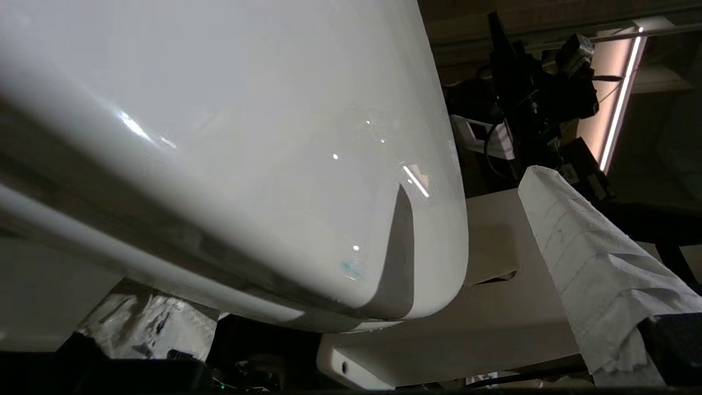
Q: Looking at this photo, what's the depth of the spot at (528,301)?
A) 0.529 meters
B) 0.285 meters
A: B) 0.285 meters
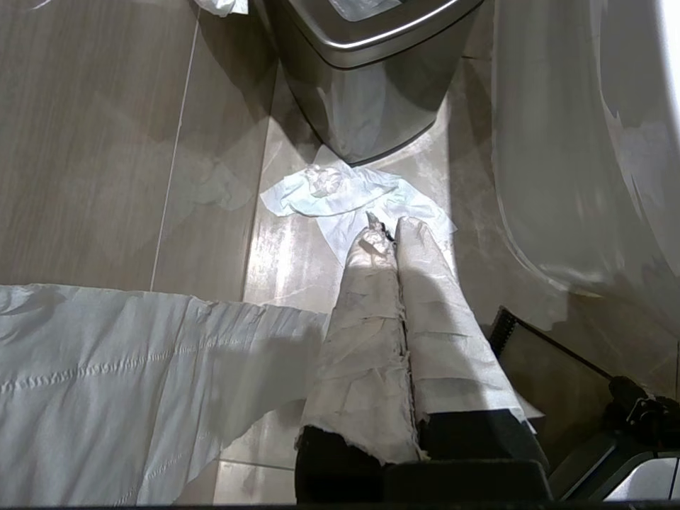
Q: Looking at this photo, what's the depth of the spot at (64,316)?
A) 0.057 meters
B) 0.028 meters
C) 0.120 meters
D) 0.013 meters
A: C) 0.120 meters
